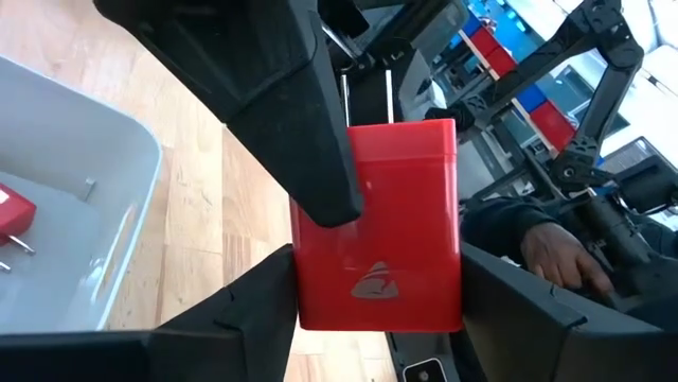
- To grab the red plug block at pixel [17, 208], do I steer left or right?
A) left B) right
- A
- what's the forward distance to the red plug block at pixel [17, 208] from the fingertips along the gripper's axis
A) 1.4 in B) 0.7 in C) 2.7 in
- C
